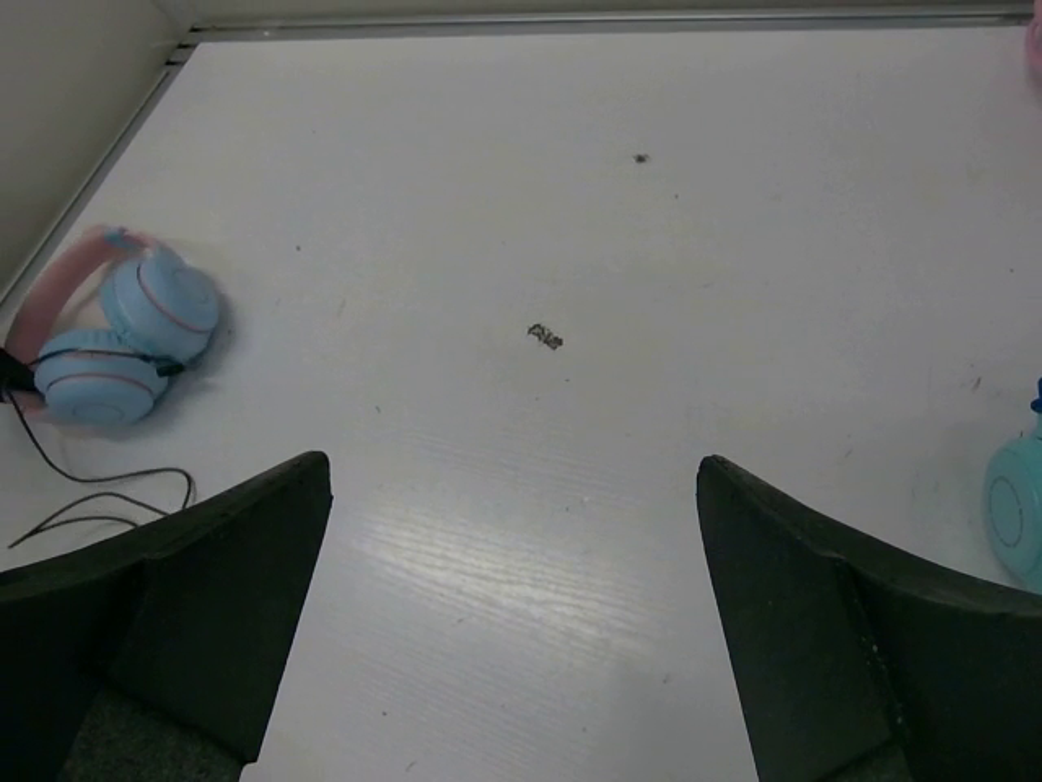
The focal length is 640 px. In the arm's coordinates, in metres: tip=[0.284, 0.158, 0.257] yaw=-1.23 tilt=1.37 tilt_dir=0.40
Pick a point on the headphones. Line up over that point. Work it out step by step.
Headphones: at (114, 334)
Where the gripper would land: (647, 618)
Gap right in the picture: about -0.367 m
Gap up in the picture: about 0.197 m
Picture right, in the arm's axes = (cos(yaw), sin(yaw)) = (cos(-1.23), sin(-1.23)) = (0.334, -0.942)
Picture up, in the arm's axes = (-sin(yaw), cos(yaw)) = (0.942, 0.334)
Move = gap right * picture right + gap up * picture up = -0.367 * (0.334, -0.942) + 0.197 * (0.942, 0.334) = (0.063, 0.412) m
Goal = tip + move = (0.284, 0.158) + (0.063, 0.412) = (0.347, 0.570) m
Length of the move = sqrt(0.063^2 + 0.412^2) = 0.417 m
Lined up before moving (within 0.02 m)? 0.417 >= 0.02, so no
